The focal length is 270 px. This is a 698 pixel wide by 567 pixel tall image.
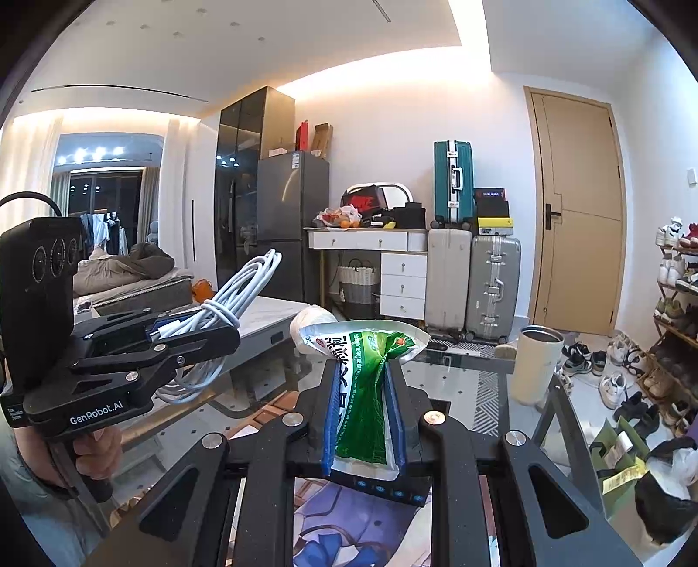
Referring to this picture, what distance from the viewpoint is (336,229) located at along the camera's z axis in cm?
203.9

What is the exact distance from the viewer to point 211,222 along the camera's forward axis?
107.06 inches

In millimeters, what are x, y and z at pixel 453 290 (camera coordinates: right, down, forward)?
(628, -81, 1764)

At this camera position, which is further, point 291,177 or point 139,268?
point 291,177

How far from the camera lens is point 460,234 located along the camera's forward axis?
1.655 meters

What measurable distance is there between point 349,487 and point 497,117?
2565 mm

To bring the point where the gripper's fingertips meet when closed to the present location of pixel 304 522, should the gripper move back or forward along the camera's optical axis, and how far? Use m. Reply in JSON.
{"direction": "forward", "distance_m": 0.072}

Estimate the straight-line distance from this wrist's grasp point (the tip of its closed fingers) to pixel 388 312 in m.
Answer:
1.911

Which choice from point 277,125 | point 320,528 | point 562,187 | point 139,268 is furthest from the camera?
point 277,125

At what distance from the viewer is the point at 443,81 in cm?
174.7

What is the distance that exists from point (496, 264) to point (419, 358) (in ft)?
4.215

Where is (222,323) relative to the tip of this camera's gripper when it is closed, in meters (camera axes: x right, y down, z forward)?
(-0.085, -0.024, 0.016)

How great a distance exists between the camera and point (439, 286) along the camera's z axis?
1.799 meters

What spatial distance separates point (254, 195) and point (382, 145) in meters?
1.333

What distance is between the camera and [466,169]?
156.8 cm

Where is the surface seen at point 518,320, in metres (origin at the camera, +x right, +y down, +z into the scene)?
(1.336, 0.159, 2.005)

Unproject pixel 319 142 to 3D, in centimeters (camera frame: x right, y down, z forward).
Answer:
(-42.7, -161.5, 234.2)

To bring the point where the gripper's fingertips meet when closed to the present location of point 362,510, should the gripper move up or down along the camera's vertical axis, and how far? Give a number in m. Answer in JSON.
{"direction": "down", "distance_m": 0.184}

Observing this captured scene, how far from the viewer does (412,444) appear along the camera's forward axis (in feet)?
0.227

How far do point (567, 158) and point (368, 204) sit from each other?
6.013 feet

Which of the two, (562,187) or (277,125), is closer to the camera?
(562,187)

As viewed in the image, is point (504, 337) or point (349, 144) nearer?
point (504, 337)

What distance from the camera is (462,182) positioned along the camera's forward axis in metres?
1.597

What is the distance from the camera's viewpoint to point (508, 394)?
1.396 feet

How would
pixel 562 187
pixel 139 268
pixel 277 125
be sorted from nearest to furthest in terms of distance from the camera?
pixel 139 268
pixel 562 187
pixel 277 125

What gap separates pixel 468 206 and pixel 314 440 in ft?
6.142

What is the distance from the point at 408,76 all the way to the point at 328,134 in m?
1.024
